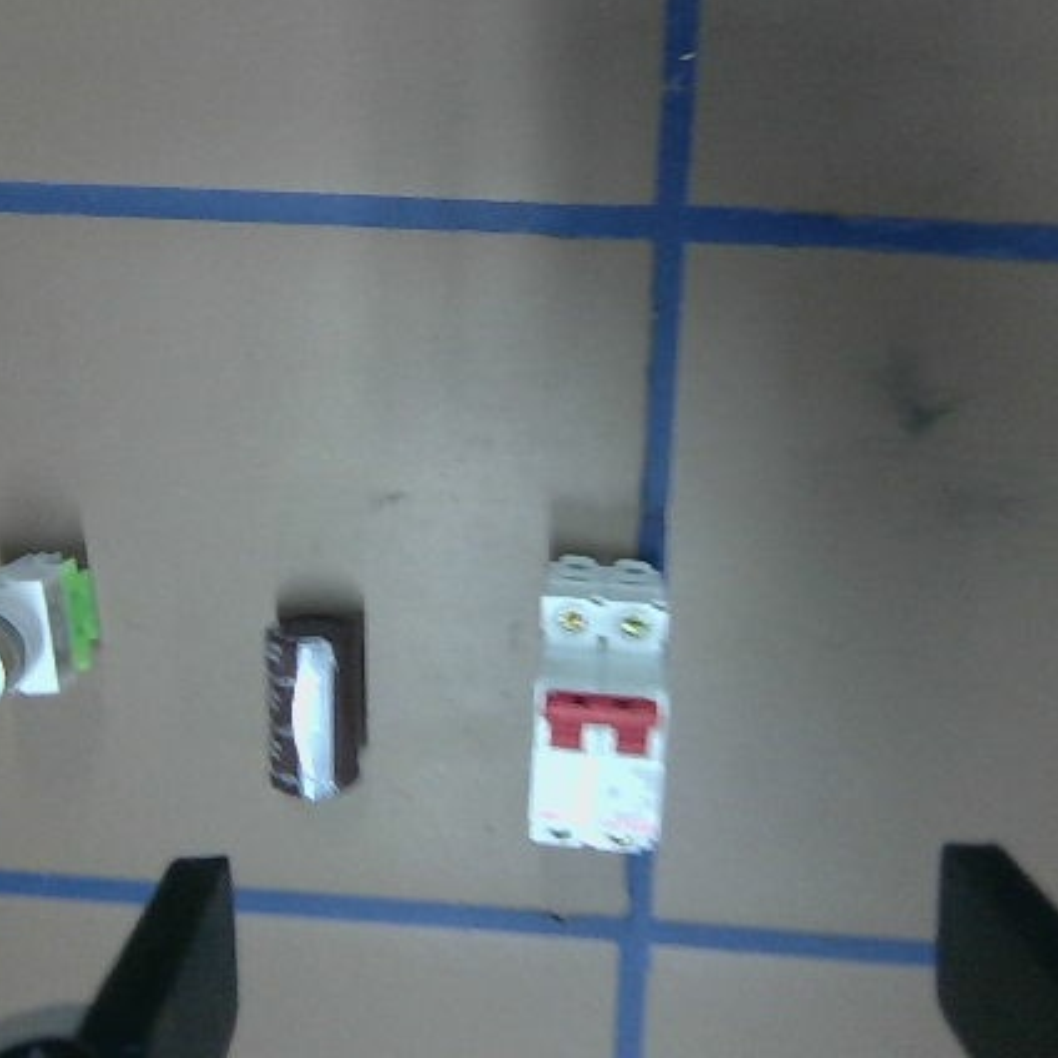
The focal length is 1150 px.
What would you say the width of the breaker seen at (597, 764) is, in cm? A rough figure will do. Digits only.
4

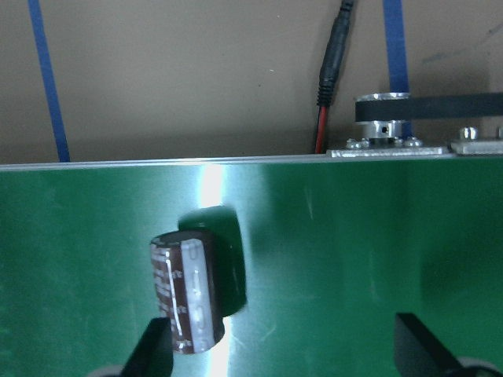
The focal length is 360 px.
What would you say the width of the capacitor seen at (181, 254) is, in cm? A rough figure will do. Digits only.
3

